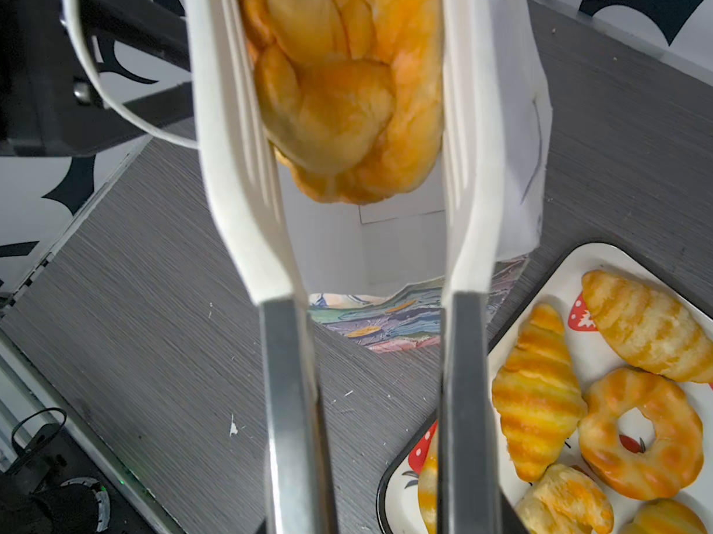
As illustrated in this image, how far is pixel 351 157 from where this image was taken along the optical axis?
109 mm

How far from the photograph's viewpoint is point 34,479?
17.41 inches

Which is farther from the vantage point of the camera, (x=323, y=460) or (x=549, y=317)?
(x=549, y=317)

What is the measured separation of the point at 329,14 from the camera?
3.93 inches

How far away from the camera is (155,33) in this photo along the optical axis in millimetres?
172

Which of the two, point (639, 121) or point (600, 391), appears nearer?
point (600, 391)

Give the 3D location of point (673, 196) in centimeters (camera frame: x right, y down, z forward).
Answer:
(34.4, -7.1, 39.6)

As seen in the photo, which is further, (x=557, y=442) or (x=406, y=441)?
(x=406, y=441)

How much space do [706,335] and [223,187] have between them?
436 mm

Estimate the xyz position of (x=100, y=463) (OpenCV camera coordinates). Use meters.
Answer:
(-0.273, 0.200, 0.450)

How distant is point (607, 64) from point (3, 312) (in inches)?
32.10

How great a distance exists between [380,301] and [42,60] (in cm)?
14.5

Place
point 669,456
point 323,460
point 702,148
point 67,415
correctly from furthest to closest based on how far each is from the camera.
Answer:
point 67,415, point 702,148, point 669,456, point 323,460

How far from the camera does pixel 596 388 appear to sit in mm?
348

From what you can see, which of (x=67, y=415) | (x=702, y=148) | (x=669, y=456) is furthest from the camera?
(x=67, y=415)

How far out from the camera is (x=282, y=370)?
66 millimetres

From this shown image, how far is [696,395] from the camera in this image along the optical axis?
0.34m

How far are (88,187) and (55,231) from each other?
73 mm

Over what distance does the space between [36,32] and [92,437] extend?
1.468 feet

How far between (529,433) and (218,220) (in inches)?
13.77

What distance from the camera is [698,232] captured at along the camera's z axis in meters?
0.38

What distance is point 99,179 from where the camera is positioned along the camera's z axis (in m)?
0.60

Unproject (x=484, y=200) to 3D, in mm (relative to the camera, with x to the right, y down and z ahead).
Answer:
(24, -11, 71)
